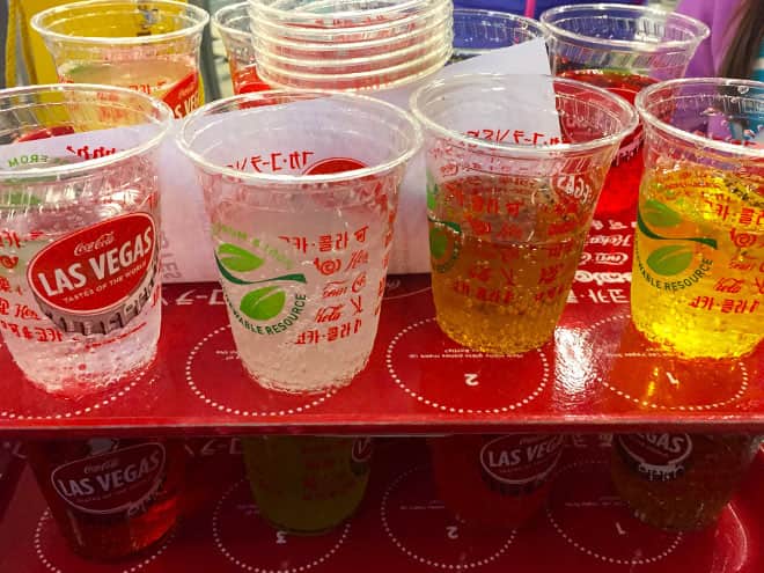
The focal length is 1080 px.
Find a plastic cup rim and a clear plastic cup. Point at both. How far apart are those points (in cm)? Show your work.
Plastic cup rim: at (296, 177), depth ≈ 31.9 cm
Clear plastic cup: at (301, 226), depth ≈ 33.7 cm
Offset in the image plane ≈ 1.3 cm
Depth offset = 33.7 − 31.9 = 1.8 cm
Distance = √(offset in the image plane² + depth offset²) = √(1.3² + 1.8²) = 2.2 cm
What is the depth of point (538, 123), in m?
0.40
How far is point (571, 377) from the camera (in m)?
0.38
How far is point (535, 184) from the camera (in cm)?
36.6
